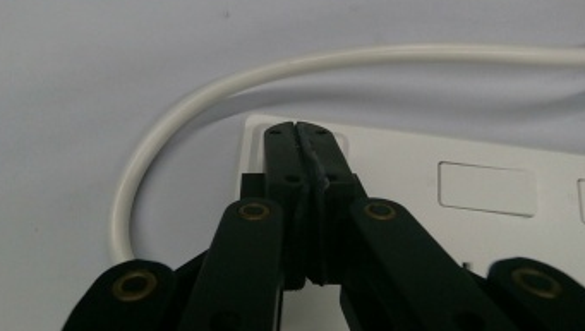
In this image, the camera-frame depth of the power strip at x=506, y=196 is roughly 4.6 inches.
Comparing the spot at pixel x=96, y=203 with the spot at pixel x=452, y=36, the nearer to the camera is the spot at pixel x=96, y=203.
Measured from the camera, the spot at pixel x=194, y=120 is 5.4 inches away.
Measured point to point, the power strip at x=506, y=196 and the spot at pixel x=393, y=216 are 2.4 inches apart.
